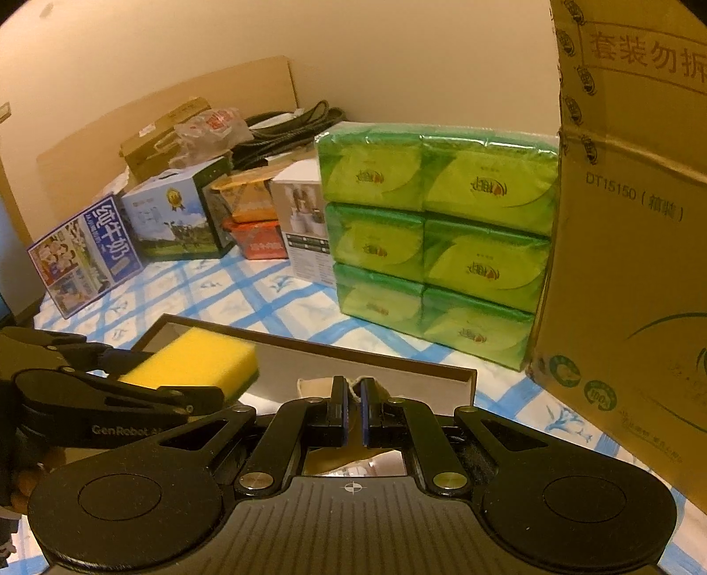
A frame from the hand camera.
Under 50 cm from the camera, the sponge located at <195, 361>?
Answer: Yes
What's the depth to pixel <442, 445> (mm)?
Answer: 69 mm
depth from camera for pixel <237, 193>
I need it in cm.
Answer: 55.7 cm
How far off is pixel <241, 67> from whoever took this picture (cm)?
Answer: 122.1 cm
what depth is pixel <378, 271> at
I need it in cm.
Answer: 40.1 cm
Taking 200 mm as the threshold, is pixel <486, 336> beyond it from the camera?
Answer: Yes
